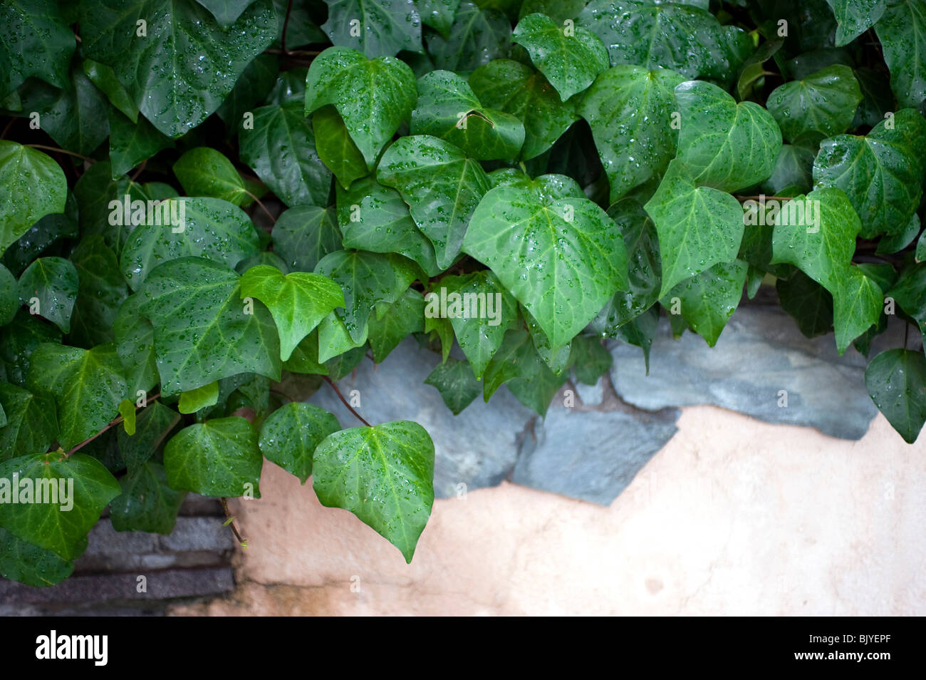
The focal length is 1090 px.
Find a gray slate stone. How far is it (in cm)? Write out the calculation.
Position in the image: (755, 374)
Edge pixels: (616, 363), (863, 383)
Size in the image = sqrt((863 - 616)^2 + (383 - 363)^2) = 248 px
Physical size ≈ 20.2 cm
Distance from the camera = focal length * physical size / size in the image = 1090 * 20.2 / 248 = 88.8 cm
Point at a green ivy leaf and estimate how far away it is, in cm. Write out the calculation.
Position in the image: (549, 255)
Edge pixels: (479, 204), (607, 299)
Size in the image = sqrt((607 - 479)^2 + (299 - 204)^2) = 159 px
Physical size ≈ 10.5 cm
Distance from the camera = focal length * physical size / size in the image = 1090 * 10.5 / 159 = 72.0 cm
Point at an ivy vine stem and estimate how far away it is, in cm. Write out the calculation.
Position in the image: (105, 428)
Edge pixels: (64, 456), (160, 393)
Size in the image = sqrt((160 - 64)^2 + (456 - 393)^2) = 115 px
Physical size ≈ 8.4 cm
Distance from the camera = focal length * physical size / size in the image = 1090 * 8.4 / 115 = 79.6 cm
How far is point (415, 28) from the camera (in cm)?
78.9
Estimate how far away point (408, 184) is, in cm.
74.6
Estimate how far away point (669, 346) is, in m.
0.89
